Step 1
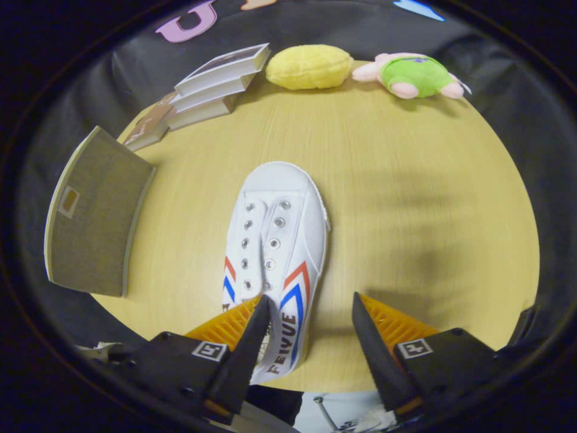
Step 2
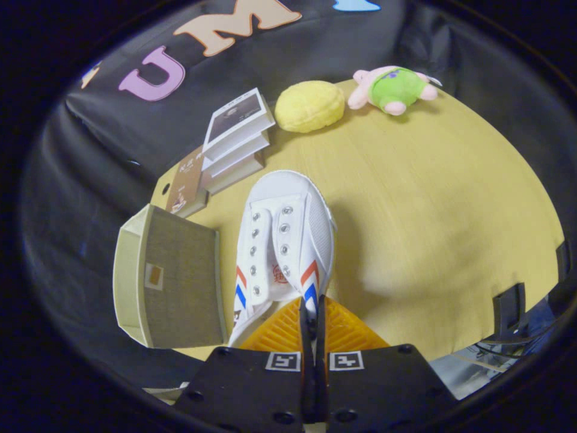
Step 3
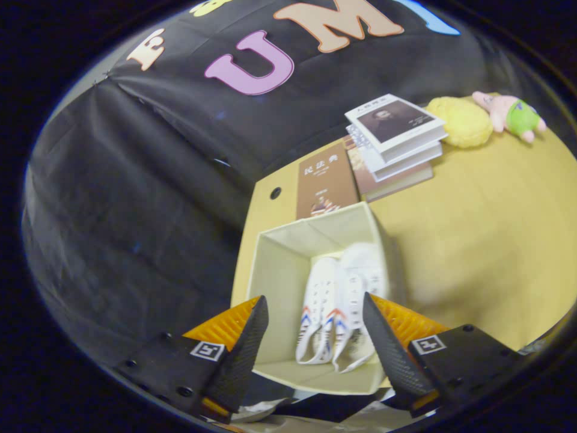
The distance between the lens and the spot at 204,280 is 747 mm.
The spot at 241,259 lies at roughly 690 mm from the camera.
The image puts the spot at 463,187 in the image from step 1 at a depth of 185 mm.
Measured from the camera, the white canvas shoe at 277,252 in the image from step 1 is 161 mm away.
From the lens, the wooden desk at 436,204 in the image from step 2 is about 235 mm away.
